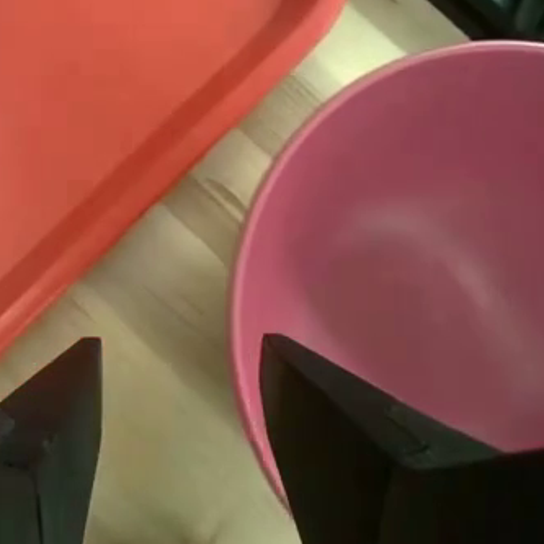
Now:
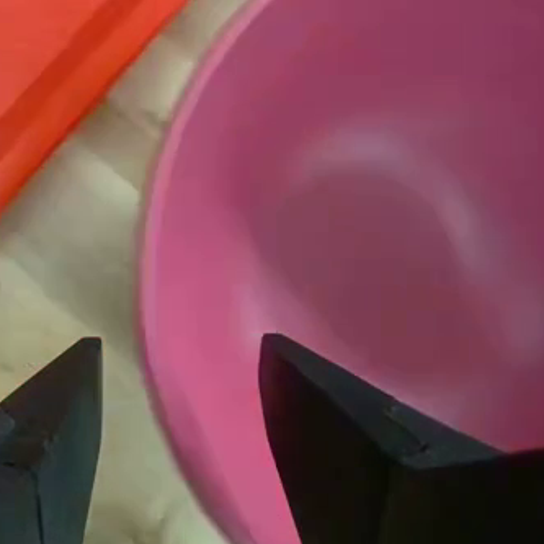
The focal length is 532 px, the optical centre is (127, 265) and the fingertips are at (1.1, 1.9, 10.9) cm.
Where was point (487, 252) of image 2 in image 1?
[502, 309]
